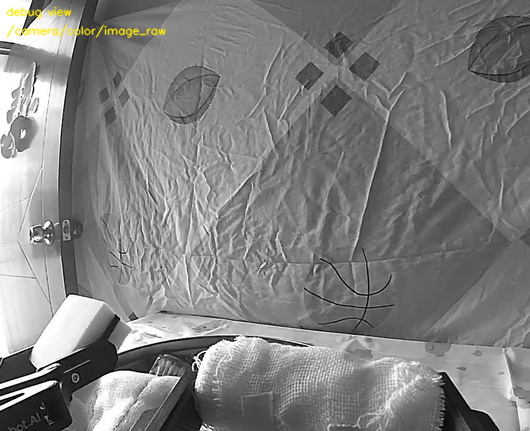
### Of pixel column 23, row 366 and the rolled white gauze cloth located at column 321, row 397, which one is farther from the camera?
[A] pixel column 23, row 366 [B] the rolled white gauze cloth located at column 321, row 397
[A]

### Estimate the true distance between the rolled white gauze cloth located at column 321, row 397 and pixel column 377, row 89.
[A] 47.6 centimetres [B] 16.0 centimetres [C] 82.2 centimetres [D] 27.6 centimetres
[A]

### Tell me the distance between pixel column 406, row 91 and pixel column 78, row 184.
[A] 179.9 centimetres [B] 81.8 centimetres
[B]

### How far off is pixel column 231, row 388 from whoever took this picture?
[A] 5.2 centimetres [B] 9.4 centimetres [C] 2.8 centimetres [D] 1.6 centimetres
[B]

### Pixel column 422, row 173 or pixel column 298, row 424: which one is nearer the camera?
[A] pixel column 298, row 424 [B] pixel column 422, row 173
[A]

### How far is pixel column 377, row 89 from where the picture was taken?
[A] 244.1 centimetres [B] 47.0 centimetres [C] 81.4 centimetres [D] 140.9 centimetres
[B]

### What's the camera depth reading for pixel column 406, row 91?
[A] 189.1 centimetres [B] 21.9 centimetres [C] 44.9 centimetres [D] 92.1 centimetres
[C]

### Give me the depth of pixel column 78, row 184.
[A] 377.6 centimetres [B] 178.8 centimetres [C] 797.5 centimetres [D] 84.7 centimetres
[D]

